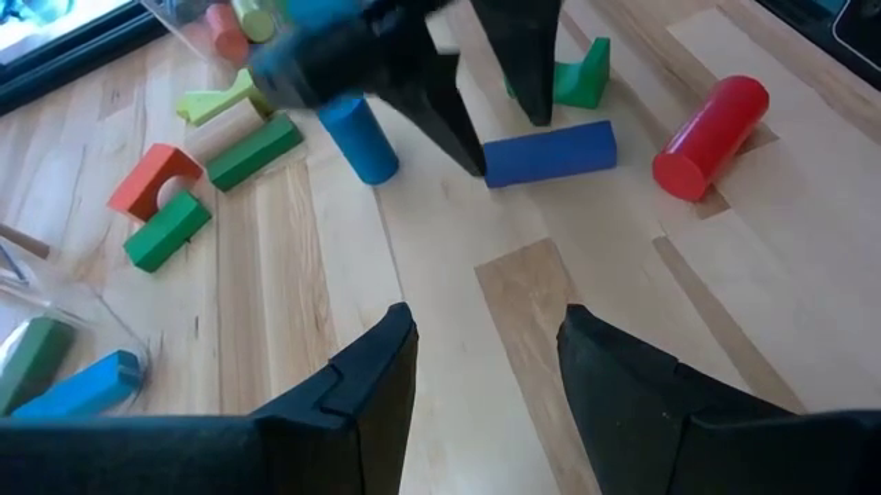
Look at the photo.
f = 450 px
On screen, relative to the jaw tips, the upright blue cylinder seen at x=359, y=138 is higher.
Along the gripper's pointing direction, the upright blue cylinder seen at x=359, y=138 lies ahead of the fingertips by 18cm.
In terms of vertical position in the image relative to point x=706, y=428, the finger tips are further up.
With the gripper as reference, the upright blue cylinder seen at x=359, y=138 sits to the left.
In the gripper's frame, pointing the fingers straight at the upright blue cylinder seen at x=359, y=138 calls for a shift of 6cm left and 3cm up.
